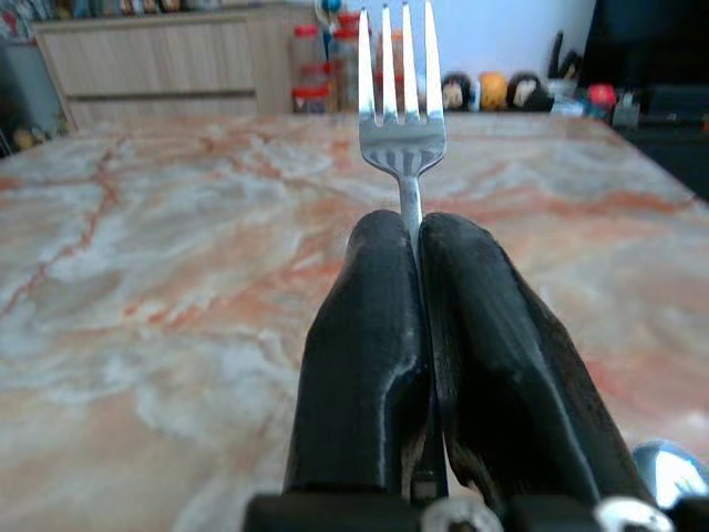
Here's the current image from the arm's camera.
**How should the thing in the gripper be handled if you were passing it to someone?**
Keep a steady grip on it and turn the pointed tines away from the person so they can take it by the handle.

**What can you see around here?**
I can see a fork held between two black gripper fingers, a patterned tabletop, a shiny rounded metal object at the lower right, and a drawer cabinet, red-lidded containers and some small round figures in the background.

**How much farther from the camera is the surface at column 194, row 185 than the surface at column 686, row 257? Use centimetres. Digits only.**
17.0

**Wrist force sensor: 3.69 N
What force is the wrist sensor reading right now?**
The wrist force sensor is reading 3.69 N.

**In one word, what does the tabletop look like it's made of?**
Marble

**What distance separates the slim stainless-steel fork at pixel column 403, row 141 from the camera? Use centimetres. Digits only.**
12.1

